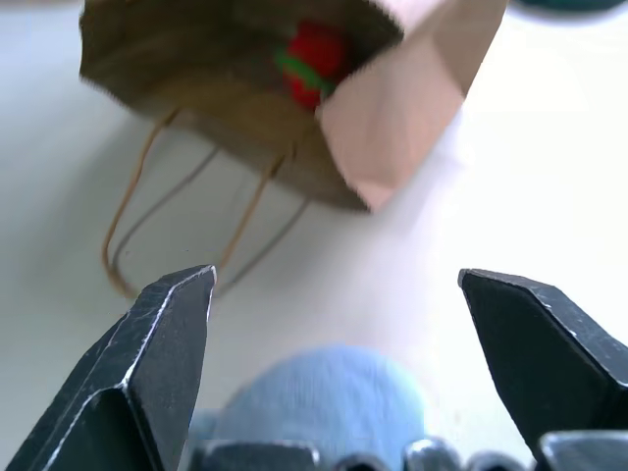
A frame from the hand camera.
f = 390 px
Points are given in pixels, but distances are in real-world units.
The spot at pixel (192,199) lies at a distance from the spot at pixel (85,358) of about 7.0in.
The spot at pixel (312,284) lies at a distance from the spot at pixel (401,238) of about 2.2in.
The spot at pixel (544,334) lies at a distance from the spot at pixel (424,156) of about 6.6in.
From the lens, the spot at pixel (405,377) is about 6.8in away.
Looking through the camera, the spot at pixel (192,199) is about 9.1in away.
